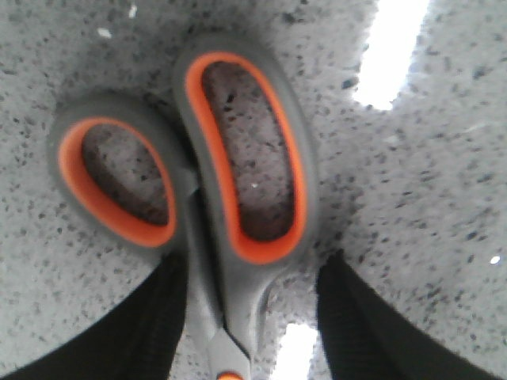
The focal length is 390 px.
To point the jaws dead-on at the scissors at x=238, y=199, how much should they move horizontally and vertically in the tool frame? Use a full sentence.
The alignment correction needed for the scissors at x=238, y=199 in the gripper's own frame is 0.4 centimeters to the left and 2.1 centimeters up.
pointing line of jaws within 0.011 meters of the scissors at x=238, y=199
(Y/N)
N.
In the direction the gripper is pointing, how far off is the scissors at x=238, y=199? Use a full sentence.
Along where the gripper points, the separation between its tips and the scissors at x=238, y=199 is 1.6 centimeters.
